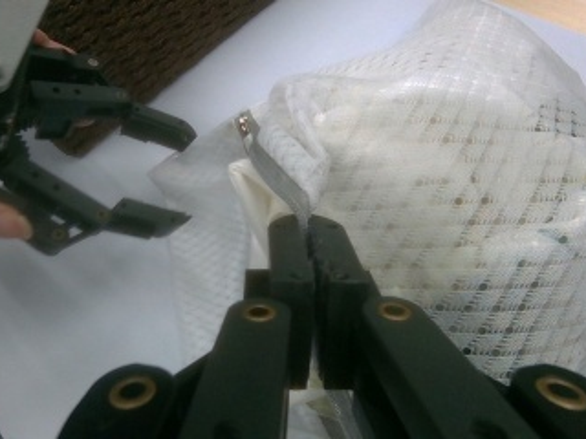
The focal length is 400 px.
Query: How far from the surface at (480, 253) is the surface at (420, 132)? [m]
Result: It comes to 0.045 m.
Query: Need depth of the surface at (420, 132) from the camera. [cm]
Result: Depth: 14.1 cm.
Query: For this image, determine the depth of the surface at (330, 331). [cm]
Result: Depth: 7.7 cm.
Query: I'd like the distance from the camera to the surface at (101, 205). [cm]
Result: I'd say 19.1 cm.
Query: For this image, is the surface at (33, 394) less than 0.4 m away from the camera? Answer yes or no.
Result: Yes
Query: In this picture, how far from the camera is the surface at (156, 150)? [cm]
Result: I'd say 31.0 cm.
